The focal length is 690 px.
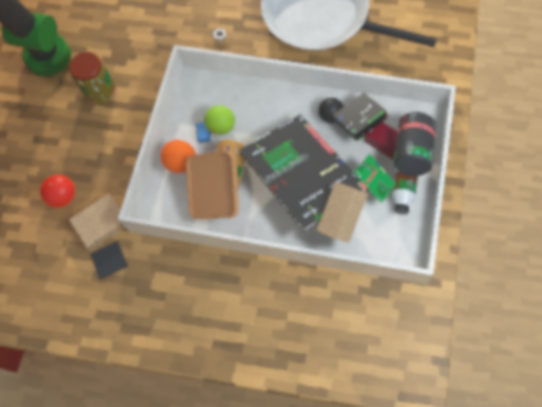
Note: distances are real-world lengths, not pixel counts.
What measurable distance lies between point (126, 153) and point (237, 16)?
41.1 cm

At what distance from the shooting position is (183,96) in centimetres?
151.1

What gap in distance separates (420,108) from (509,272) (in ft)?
2.69

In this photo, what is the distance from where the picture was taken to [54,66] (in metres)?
1.53

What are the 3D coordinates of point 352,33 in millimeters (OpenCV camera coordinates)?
(179, -371, 1482)

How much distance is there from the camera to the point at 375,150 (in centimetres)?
142.6

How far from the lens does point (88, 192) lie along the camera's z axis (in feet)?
4.77

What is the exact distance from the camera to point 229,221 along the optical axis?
55.12 inches

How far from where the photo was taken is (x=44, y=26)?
4.754 feet

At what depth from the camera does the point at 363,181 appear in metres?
1.32

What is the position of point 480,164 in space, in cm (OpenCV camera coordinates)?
(66.9, -12.4, 217.3)

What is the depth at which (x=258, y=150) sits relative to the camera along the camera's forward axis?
4.504ft

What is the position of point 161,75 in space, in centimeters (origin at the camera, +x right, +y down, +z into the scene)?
(-24.4, -28.6, 153.9)

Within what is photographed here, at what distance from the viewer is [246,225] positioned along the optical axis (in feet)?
4.57
